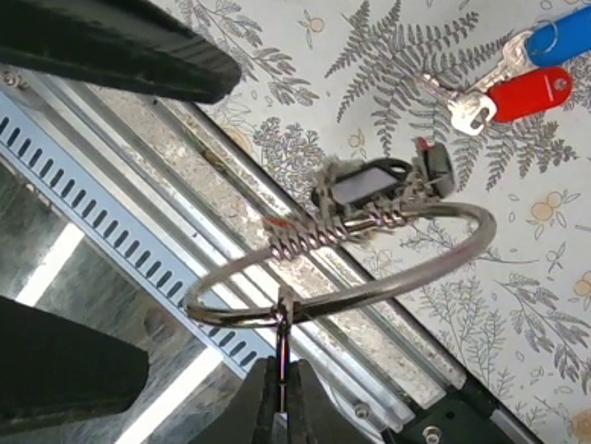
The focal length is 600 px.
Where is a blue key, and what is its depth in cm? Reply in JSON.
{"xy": [590, 26], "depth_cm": 32.1}
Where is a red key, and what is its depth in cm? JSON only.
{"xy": [543, 90], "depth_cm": 33.2}
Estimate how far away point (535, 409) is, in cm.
42.0
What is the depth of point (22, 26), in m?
0.07
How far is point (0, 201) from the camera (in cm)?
46.8
